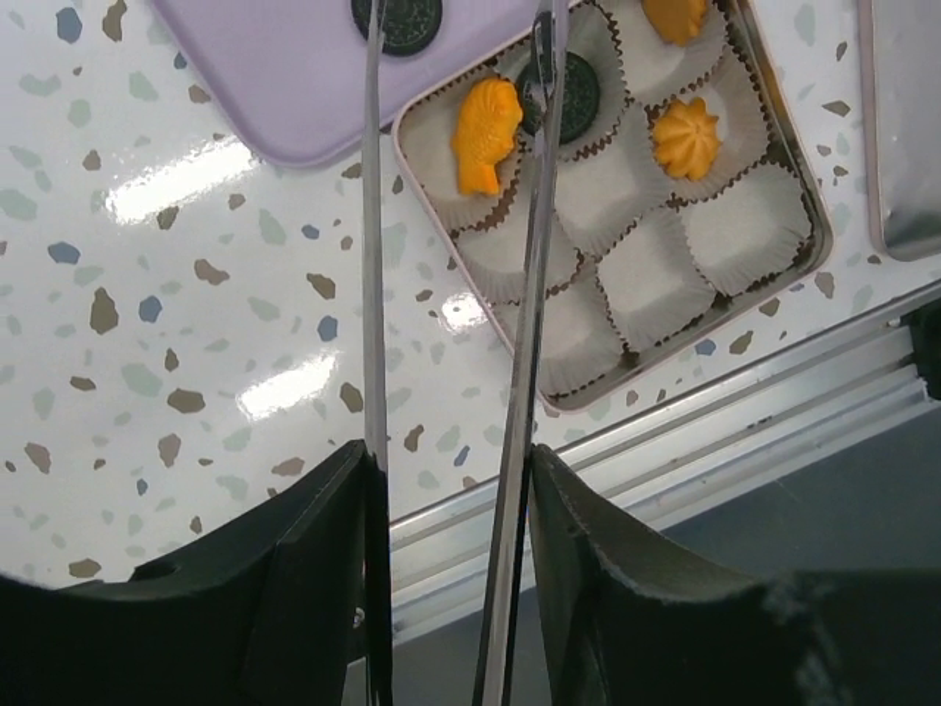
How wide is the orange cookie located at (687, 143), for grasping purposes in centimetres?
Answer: 3.3 cm
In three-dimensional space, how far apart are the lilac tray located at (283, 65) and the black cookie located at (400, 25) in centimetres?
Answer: 6.5 cm
